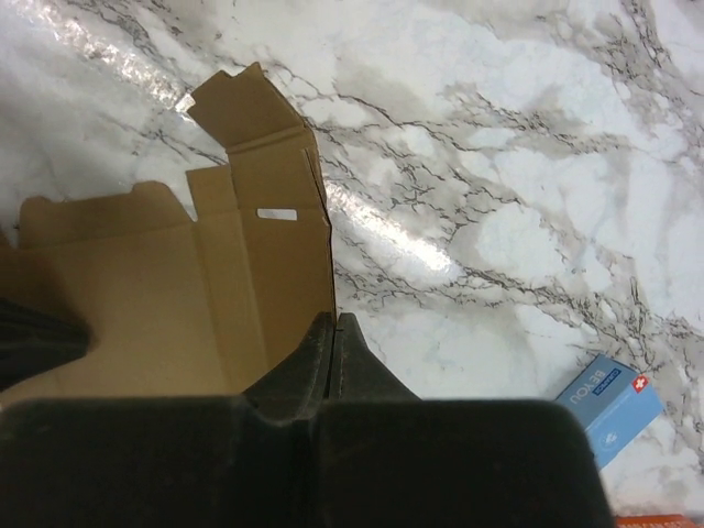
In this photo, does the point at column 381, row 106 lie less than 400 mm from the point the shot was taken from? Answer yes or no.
yes
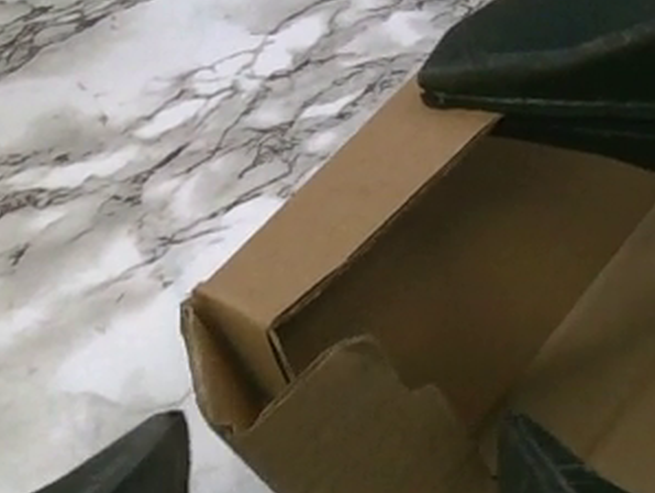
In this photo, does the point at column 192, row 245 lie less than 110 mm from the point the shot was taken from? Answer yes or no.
no
